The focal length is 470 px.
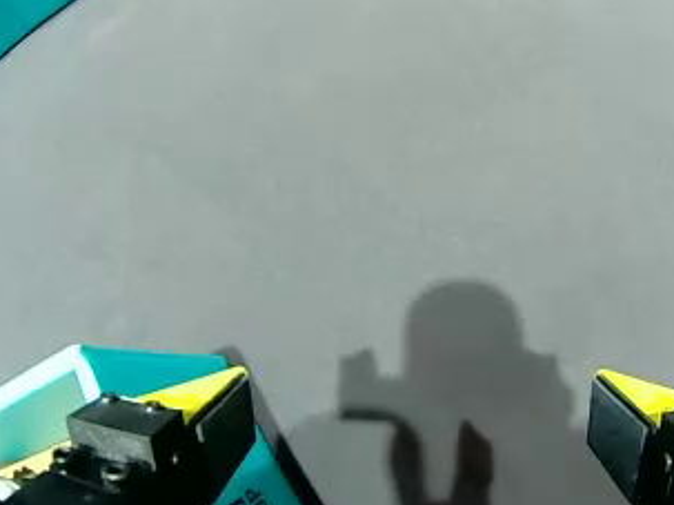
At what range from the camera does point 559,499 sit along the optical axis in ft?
0.788

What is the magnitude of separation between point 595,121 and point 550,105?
0.034 meters

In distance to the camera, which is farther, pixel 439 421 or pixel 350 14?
pixel 350 14

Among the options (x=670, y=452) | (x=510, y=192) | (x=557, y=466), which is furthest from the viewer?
(x=510, y=192)

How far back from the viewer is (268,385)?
0.941 ft

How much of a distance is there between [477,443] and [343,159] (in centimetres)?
20.0

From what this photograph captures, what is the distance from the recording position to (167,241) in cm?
32.0

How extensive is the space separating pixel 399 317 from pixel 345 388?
0.055 meters

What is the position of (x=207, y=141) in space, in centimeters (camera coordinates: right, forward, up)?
(-9.7, 33.1, 7.8)

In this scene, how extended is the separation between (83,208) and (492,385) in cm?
32.6

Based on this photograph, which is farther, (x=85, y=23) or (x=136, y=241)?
(x=85, y=23)

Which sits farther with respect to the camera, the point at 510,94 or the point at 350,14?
the point at 350,14

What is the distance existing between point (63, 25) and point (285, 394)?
430mm

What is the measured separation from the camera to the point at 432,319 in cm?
27.8

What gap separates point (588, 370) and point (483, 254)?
0.099 m

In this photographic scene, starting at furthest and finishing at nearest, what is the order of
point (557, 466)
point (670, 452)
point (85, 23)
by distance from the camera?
1. point (85, 23)
2. point (557, 466)
3. point (670, 452)

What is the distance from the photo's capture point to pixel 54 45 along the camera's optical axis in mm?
394

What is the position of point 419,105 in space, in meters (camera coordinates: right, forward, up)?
(0.055, 0.309, 0.101)

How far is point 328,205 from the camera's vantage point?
305 millimetres

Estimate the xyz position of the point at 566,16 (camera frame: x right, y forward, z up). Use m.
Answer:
(0.174, 0.305, 0.187)

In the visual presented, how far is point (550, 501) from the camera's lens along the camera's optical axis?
0.241 m

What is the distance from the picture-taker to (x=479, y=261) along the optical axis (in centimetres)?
28.0

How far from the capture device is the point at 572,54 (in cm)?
29.8
